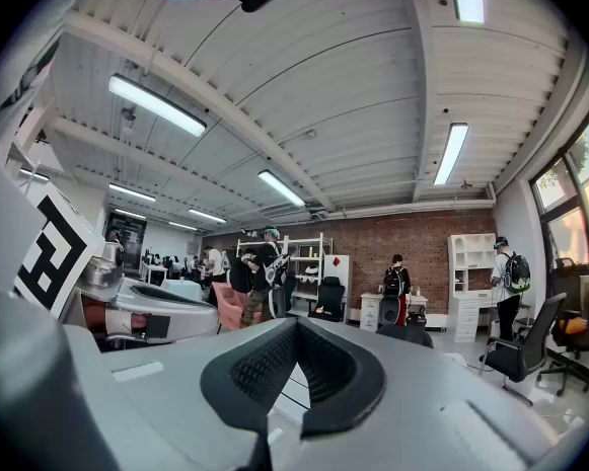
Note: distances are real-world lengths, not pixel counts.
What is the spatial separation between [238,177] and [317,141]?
1.720m

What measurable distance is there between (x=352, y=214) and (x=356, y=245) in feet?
2.408

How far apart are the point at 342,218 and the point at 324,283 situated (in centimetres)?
161.2

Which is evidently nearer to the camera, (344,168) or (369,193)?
(344,168)

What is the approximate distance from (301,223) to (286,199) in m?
0.947

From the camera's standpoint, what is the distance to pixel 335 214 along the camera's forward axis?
3457 mm

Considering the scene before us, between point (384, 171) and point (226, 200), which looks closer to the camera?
point (384, 171)

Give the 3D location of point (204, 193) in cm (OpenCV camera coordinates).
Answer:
(-225.1, -104.6, 345.4)

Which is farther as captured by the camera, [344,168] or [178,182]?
[178,182]

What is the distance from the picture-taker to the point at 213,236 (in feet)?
19.573

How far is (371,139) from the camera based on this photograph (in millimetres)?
1708

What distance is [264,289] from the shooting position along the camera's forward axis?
72.72 inches

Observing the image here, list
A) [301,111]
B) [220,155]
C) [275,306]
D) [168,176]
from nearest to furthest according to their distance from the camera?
[301,111] < [275,306] < [220,155] < [168,176]

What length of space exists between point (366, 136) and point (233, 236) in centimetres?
507.7

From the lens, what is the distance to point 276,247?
1.991 metres

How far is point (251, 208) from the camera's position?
419.0cm

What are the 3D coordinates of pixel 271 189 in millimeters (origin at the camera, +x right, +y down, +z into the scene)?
(-513, -1001, 3264)

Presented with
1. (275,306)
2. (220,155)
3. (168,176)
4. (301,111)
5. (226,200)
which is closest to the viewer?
(301,111)

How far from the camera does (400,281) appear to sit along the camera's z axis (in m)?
1.978

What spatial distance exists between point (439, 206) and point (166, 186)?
236.76 inches

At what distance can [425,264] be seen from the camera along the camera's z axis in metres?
2.457

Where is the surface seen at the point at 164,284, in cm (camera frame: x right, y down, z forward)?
(-253.3, 92.7, 238.2)

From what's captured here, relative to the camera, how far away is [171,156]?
211.9 centimetres
